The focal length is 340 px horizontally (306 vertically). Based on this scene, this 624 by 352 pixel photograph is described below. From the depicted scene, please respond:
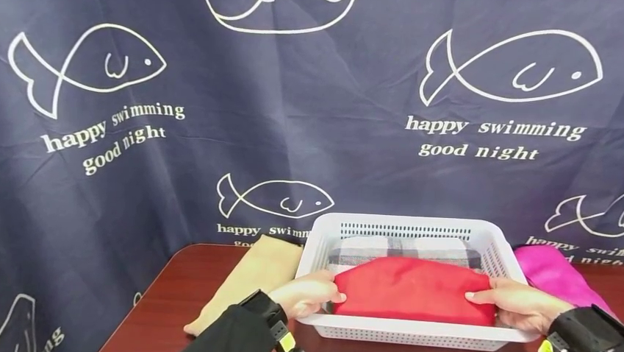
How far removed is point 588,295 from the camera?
51.3 cm

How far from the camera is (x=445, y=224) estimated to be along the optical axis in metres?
0.665

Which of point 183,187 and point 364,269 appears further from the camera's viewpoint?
point 183,187

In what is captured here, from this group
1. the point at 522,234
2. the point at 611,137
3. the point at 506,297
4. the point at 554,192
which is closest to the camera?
the point at 506,297

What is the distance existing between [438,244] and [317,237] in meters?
0.221

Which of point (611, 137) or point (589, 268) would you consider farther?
point (589, 268)

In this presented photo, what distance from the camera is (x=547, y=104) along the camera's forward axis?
0.465m

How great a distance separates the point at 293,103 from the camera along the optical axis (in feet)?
1.812

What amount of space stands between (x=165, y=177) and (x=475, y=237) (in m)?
0.618

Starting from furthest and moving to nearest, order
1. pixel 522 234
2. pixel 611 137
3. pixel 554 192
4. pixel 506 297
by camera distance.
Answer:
pixel 522 234
pixel 554 192
pixel 611 137
pixel 506 297

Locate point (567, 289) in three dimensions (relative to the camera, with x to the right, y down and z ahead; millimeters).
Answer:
(426, 209, 527)

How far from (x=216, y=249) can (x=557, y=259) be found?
722 millimetres

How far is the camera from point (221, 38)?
518 mm

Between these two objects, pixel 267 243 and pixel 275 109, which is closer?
pixel 275 109

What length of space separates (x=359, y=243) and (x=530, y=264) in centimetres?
31.4

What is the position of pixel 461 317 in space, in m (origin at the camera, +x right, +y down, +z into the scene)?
(0.212, 0.221, 0.461)

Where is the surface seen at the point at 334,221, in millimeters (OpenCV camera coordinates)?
(47, 101, 687)

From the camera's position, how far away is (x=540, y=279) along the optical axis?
1.808ft

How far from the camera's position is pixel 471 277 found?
48.1cm

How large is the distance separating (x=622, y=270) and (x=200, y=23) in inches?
35.72

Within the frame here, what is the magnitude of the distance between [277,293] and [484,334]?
0.913 feet

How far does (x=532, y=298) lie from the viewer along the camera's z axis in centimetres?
38.9

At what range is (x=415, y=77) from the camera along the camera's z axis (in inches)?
18.89
